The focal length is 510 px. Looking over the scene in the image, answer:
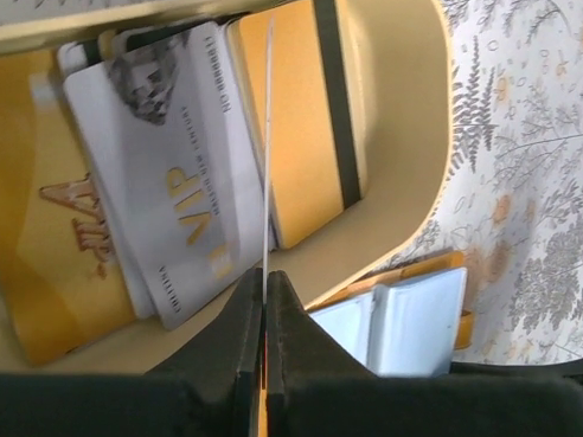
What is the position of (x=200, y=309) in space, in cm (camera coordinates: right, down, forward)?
(-3.1, 3.1, 17.2)

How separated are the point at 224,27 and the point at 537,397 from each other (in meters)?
0.15

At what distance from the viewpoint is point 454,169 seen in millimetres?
293

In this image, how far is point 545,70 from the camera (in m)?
0.34

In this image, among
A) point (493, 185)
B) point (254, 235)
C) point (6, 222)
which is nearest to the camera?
point (6, 222)

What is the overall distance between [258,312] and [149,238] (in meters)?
0.06

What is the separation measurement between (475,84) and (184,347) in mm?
253

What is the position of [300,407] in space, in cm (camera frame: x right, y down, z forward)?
(0.1, 1.4, 3.8)

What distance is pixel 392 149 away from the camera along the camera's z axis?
21.6 centimetres

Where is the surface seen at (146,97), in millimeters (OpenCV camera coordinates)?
(-41, -34, 142)

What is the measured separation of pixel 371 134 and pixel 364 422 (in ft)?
0.64

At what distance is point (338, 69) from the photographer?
19.2 centimetres

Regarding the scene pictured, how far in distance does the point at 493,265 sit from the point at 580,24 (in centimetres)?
17.9

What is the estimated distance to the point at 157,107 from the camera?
0.475ft

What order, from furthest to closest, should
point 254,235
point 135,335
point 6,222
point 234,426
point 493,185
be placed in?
point 493,185, point 254,235, point 135,335, point 6,222, point 234,426

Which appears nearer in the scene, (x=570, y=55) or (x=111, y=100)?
(x=111, y=100)

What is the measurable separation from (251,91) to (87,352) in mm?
97

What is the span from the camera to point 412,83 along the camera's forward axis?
0.20 metres

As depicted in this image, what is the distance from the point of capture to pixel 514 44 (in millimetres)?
305

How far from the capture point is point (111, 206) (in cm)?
14.3

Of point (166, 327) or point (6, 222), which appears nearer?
point (6, 222)

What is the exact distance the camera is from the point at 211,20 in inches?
6.06

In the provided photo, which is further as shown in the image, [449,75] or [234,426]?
[449,75]
